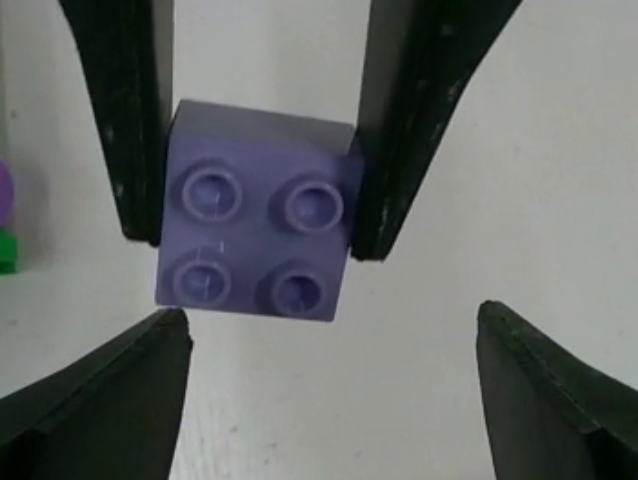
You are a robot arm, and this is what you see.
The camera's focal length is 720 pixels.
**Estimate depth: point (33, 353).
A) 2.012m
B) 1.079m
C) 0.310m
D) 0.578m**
C

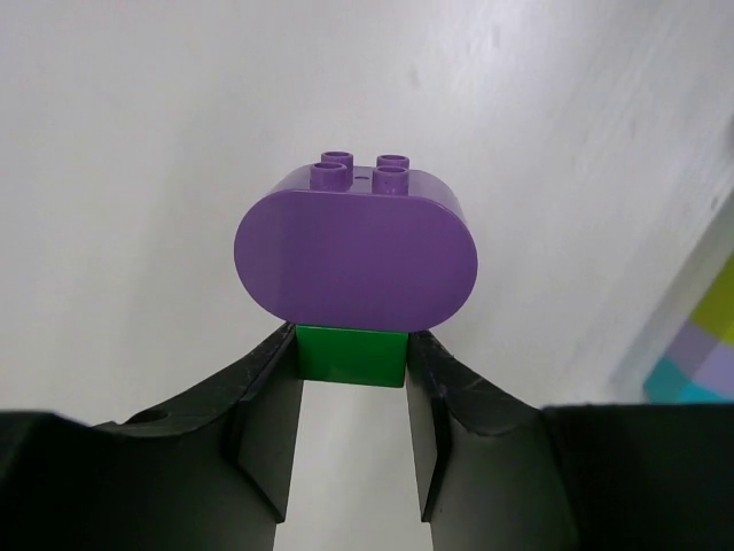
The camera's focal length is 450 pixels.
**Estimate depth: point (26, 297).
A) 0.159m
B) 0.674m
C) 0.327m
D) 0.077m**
C

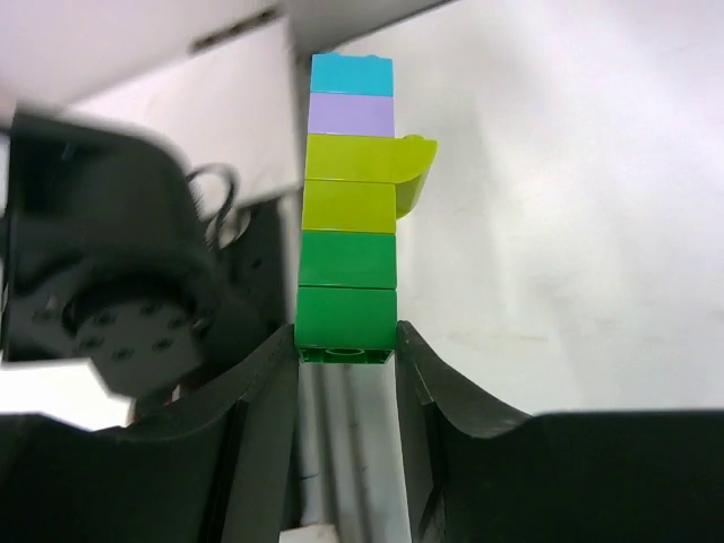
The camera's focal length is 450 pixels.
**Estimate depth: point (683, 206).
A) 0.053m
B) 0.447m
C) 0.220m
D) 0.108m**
C

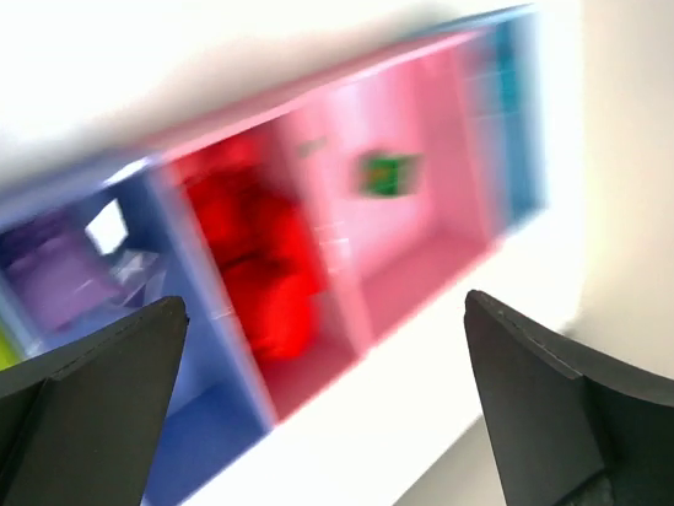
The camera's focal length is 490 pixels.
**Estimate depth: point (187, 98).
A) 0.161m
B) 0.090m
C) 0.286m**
C

